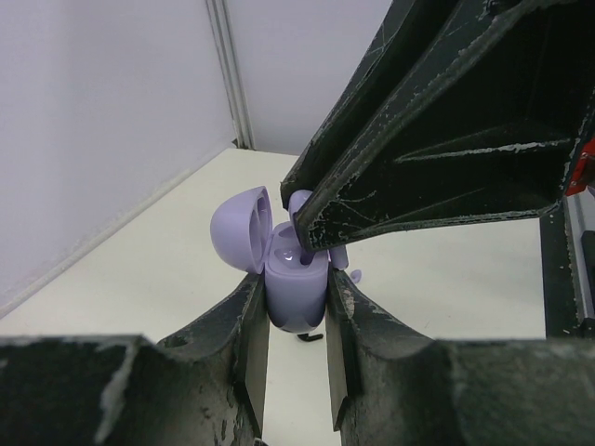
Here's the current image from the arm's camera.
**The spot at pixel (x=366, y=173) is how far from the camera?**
~10.1 centimeters

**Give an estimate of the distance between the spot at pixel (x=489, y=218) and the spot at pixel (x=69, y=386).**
~11.3 centimeters

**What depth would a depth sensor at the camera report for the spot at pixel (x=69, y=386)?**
~3.2 centimeters

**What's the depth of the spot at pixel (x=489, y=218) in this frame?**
~11.2 centimeters

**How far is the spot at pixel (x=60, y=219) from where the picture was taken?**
~59.0 centimeters

